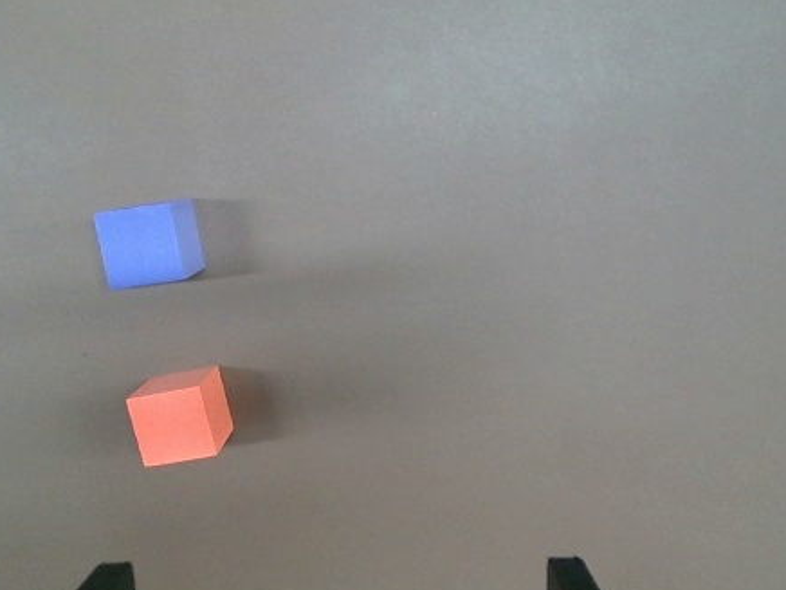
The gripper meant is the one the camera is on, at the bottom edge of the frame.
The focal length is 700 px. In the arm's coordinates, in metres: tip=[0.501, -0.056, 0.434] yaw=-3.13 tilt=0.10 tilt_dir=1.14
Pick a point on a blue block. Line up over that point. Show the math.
Blue block: pixel (150, 242)
Where the gripper would land: (393, 278)
Gap right in the picture ≈ -0.182 m
Gap up in the picture ≈ 0.040 m
Picture right, in the arm's axes = (cos(yaw), sin(yaw)) = (cos(-3.13), sin(-3.13)) = (-1.000, -0.012)
Picture up, in the arm's axes = (-sin(yaw), cos(yaw)) = (0.012, -1.000)
Move = gap right × picture right + gap up × picture up = -0.182 × (-1.000, -0.012) + 0.040 × (0.012, -1.000) = (0.182, -0.038) m
New position = tip + move = (0.501, -0.056) + (0.182, -0.038) = (0.683, -0.094) m
Length of the move = √(0.182² + (-0.038)²) = 0.186 m
Already lined up (within 0.02 m)? 0.186 ≥ 0.02, so no
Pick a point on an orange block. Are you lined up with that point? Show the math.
Orange block: pixel (181, 417)
Where the gripper would land: (393, 278)
Gap right in the picture ≈ -0.170 m
Gap up in the picture ≈ -0.101 m
Picture right, in the arm's axes = (cos(yaw), sin(yaw)) = (cos(-3.13), sin(-3.13)) = (-1.000, -0.012)
Picture up, in the arm's axes = (-sin(yaw), cos(yaw)) = (0.012, -1.000)
Move = gap right × picture right + gap up × picture up = -0.170 × (-1.000, -0.012) + (-0.101) × (0.012, -1.000) = (0.169, 0.103) m
New position = tip + move = (0.501, -0.056) + (0.169, 0.103) = (0.670, 0.047) m
Length of the move = √(0.169² + 0.103²) = 0.198 m
Lined up (within 0.02 m)? 0.198 ≥ 0.02, so no
